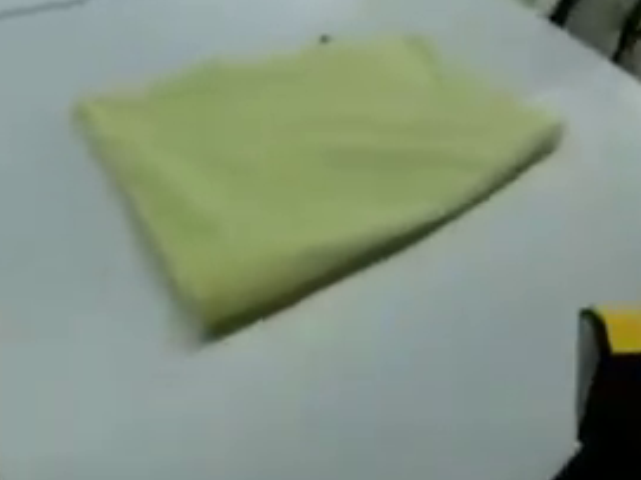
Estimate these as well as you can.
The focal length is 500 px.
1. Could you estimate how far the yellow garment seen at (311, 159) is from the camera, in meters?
0.344 m
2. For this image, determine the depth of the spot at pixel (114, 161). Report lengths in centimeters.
30.4 cm
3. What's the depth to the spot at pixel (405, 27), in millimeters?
528 mm
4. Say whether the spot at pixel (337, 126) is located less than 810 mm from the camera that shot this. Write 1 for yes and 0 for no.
1
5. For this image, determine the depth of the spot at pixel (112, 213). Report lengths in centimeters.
28.0 cm
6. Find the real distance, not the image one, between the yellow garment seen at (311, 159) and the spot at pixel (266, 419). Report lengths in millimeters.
185 mm
